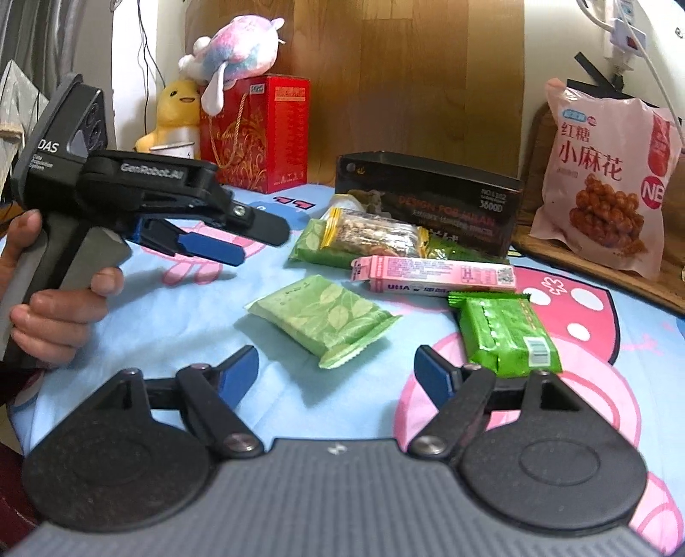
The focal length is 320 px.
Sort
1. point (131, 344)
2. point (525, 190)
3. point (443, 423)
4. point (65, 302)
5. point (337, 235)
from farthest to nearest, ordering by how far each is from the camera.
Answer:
point (525, 190) → point (337, 235) → point (131, 344) → point (65, 302) → point (443, 423)

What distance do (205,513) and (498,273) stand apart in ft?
0.799

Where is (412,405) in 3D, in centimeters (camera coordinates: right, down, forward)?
(4.3, 7.1, 16.0)

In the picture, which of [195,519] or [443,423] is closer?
[195,519]

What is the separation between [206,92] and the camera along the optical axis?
44.6 cm

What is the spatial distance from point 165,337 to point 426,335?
181 mm

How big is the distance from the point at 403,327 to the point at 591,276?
0.864 feet

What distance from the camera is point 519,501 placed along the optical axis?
0.036 metres

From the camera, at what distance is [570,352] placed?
184 millimetres

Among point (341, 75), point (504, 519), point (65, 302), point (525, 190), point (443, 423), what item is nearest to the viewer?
point (504, 519)

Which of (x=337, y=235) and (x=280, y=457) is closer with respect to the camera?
(x=280, y=457)

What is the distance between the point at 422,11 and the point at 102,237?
515 mm

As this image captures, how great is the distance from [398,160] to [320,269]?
21.1 centimetres

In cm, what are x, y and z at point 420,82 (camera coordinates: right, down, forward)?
(13.5, -29.7, 41.8)

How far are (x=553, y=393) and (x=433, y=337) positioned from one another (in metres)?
0.134

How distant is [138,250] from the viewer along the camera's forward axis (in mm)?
310

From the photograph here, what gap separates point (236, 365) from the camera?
0.110 m

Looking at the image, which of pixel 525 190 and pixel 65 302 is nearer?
pixel 65 302

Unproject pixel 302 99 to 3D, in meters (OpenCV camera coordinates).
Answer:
(-0.052, -0.294, 0.480)

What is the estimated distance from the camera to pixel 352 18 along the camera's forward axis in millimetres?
413

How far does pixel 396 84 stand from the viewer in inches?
17.24

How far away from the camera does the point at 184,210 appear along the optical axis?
0.152m

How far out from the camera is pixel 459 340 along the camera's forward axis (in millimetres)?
204
